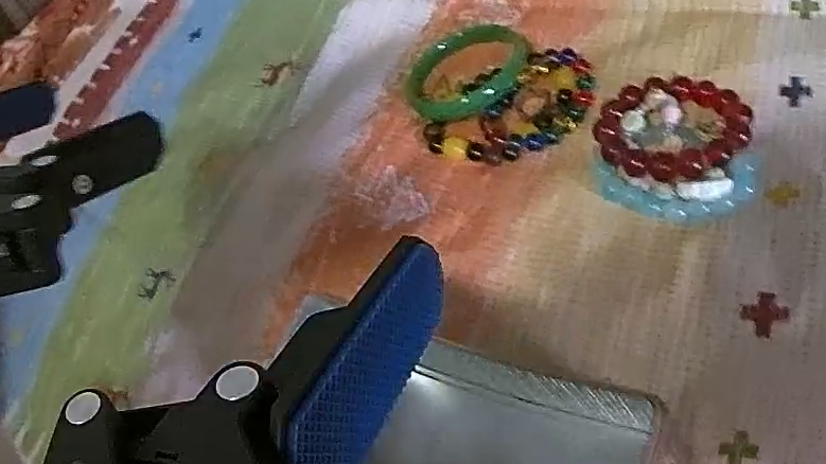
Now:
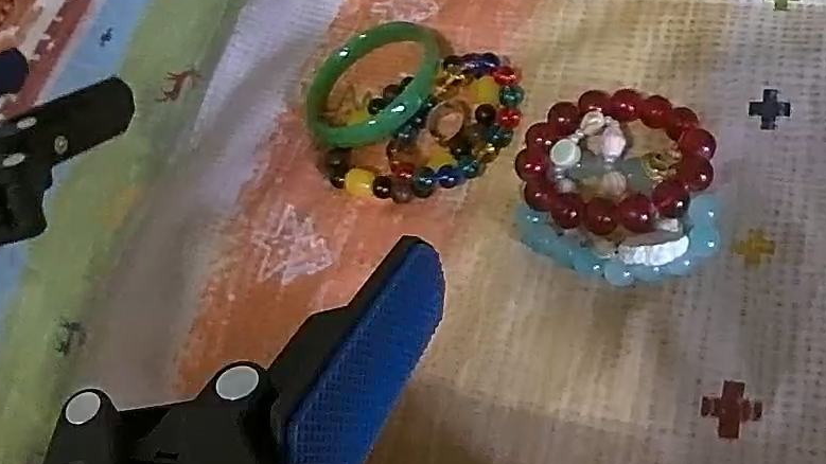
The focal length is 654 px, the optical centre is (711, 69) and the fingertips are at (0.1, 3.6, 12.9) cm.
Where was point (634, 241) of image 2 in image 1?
[688, 186]
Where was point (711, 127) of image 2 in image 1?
[749, 104]
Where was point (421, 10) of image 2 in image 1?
[505, 17]
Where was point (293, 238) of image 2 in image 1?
[393, 192]
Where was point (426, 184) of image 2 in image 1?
[515, 148]
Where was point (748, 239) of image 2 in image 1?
[778, 187]
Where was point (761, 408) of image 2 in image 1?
[789, 312]
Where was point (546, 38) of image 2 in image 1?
[613, 39]
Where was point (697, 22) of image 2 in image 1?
[736, 27]
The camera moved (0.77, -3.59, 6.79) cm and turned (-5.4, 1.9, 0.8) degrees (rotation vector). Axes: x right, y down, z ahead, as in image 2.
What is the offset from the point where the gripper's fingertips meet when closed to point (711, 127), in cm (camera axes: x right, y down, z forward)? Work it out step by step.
Same point in image 1: (749, 104)
Lens distortion: small
Without the rotation = (749, 104) rotated by (5.4, -1.9, -0.8) degrees = (727, 42)
Disparity in y = 42 − 127 = -85 px
Pixels from centre = 42 − 69 = -27 px
Depth = (focal length × move down − pixels from centre × move ahead) / disparity = (654 × (-3.59) − (-27) × 6.79) / (-85) = (-2347.86 − (-183.33)) / (-85) = -2164.53 / (-85) = 25.5 cm
Right of the camera = (x − centre x) × depth / focal length = (711 − 711) × 25.5 / 654 = 0.0 cm
Down from the camera = (y − centre y) × depth / focal length = (127 − 69) × 25.5 / 654 = 2.3 cm
Offset = (right, down, depth) − fingertips = (0.0, 2.3, 25.5) − (0.1, 3.6, 12.9) = (-0.1, -1.3, 12.6) cm
Would the fingertips close on that exact spot? no
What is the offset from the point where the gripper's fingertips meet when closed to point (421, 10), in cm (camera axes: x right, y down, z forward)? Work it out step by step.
Same point in image 1: (505, 17)
Lens distortion: too large to triangulate
Depth by eye ≈ 30.5 cm
Right of the camera ≈ -14.6 cm
Down from the camera ≈ -3.0 cm
Offset = (right, down, depth) − fingertips = (-14.6, -3.0, 30.5) − (0.1, 3.6, 12.9) = (-14.7, -6.6, 17.6) cm
Would the fingertips close on that exact spot? no
